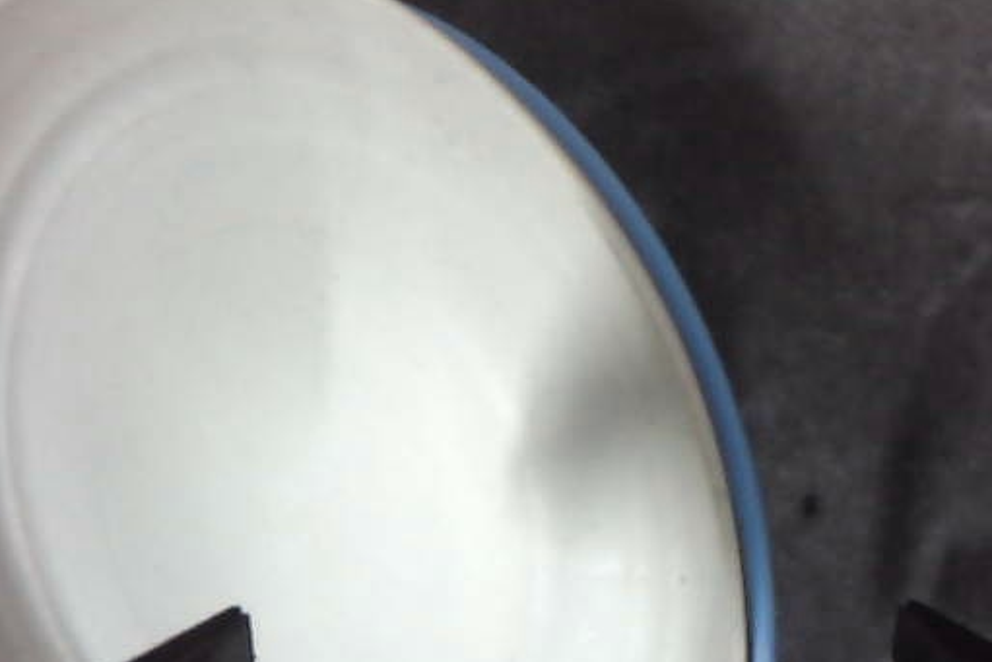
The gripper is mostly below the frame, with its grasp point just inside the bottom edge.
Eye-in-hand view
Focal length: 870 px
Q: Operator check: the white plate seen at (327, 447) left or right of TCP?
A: Hmm, left.
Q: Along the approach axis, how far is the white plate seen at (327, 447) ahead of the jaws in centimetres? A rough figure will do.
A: Roughly 6 cm.
